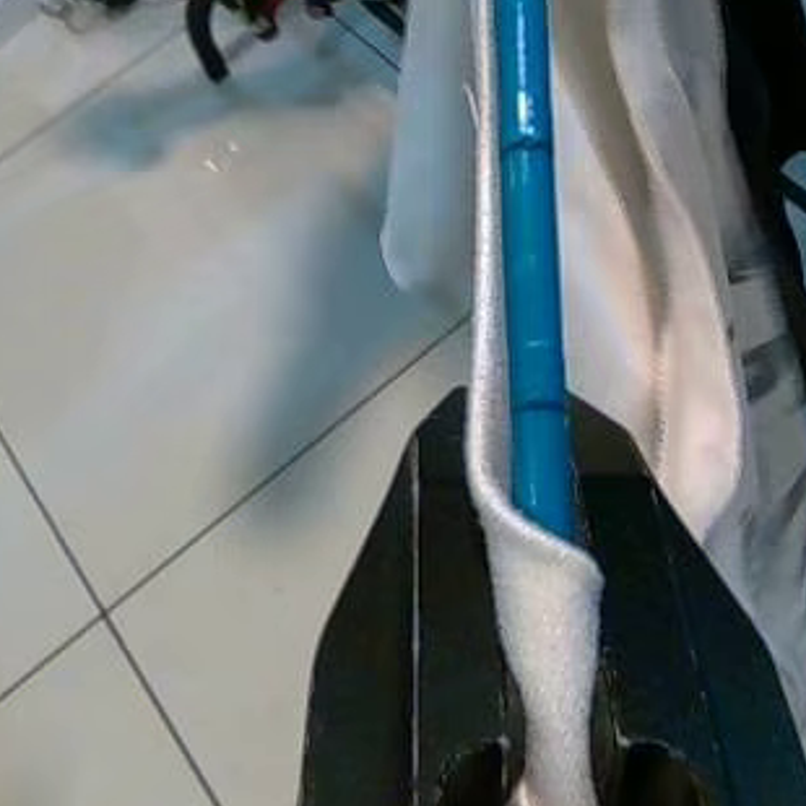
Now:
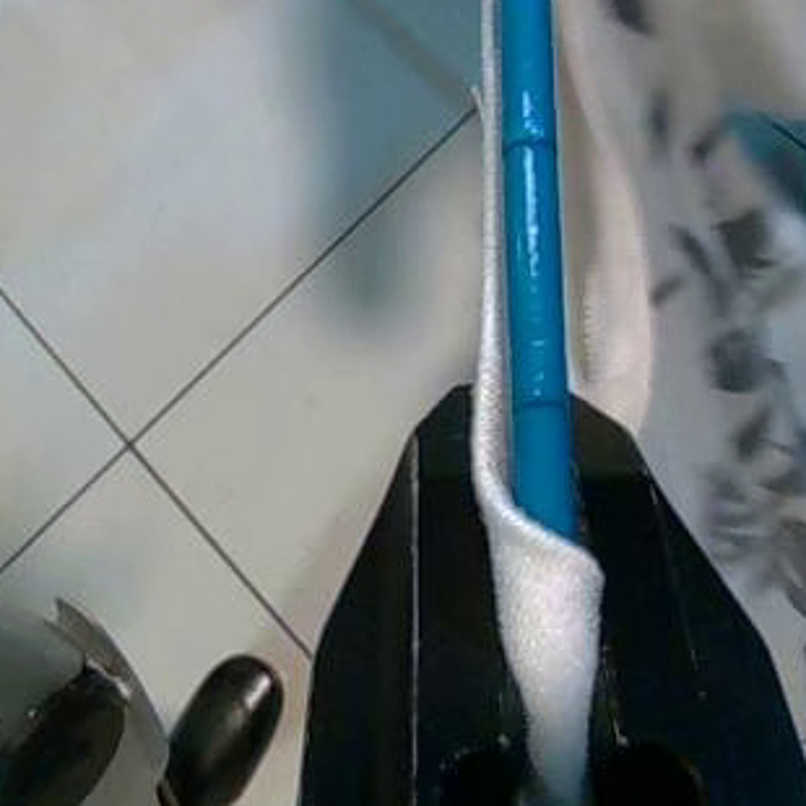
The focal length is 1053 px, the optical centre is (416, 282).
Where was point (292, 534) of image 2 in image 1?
[242, 718]
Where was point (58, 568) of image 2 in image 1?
[18, 730]
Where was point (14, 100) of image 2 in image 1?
[54, 282]
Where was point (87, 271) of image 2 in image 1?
[91, 444]
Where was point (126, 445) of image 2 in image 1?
[100, 614]
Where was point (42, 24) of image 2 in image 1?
[90, 217]
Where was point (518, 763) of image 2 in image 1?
on the gripper
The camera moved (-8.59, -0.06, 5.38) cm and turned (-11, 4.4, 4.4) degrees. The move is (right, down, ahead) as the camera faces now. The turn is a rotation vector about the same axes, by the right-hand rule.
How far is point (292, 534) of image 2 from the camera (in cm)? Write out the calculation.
In image 1: (242, 718)
Lens distortion: small
With the camera's turn undone = (242, 718) rotated by (11, -4.4, -4.4) degrees = (196, 515)
Disparity in x = 196 - 292 = -96 px
Pixels from centre = 196 - 416 = -220 px
Depth = (focal length · move right - pixels from centre · move ahead) / disparity = (1053 · (-8.59) - (-220) · 5.38) / (-96) = (-9045.27 - (-1183.6)) / (-96) = -7861.67 / (-96) = 81.9 cm
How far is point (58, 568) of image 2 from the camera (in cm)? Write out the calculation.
In image 1: (18, 730)
Lens distortion: small
With the camera's turn undone = (18, 730) rotated by (11, -4.4, -4.4) degrees = (-21, 547)
Disparity in x = -21 - 58 = -79 px
Pixels from centre = -21 - 416 = -437 px
Depth = (focal length · move right - pixels from centre · move ahead) / disparity = (1053 · (-8.59) - (-437) · 5.38) / (-79) = (-9045.27 - (-2351.06)) / (-79) = -6694.21 / (-79) = 84.7 cm
